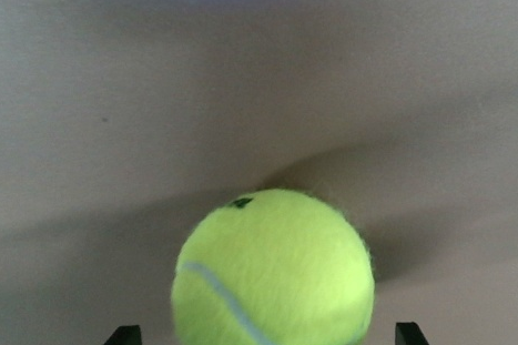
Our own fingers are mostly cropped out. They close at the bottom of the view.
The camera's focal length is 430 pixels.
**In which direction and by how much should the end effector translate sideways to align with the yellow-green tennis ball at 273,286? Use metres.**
right: 0.004m

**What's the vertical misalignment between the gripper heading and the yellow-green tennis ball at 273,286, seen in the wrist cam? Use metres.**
up: 0.033m

